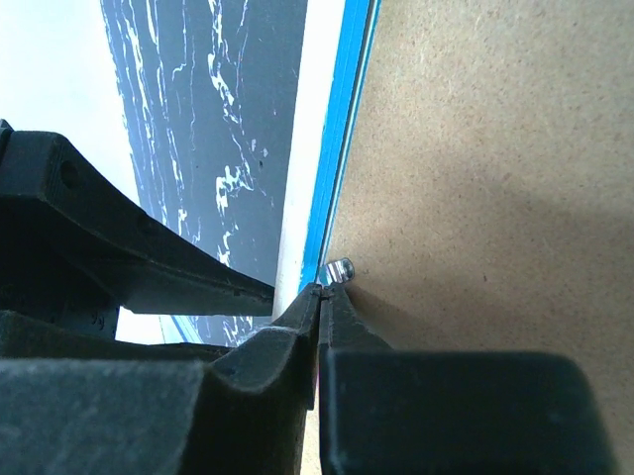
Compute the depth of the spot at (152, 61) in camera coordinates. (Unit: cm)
30.6 centimeters.
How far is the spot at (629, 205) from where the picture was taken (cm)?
6.6 centimeters.
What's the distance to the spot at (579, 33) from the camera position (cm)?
6.6 centimeters.
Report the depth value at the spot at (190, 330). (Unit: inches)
17.5 inches.
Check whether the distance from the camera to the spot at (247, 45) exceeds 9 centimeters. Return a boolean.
True
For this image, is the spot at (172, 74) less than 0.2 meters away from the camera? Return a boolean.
False
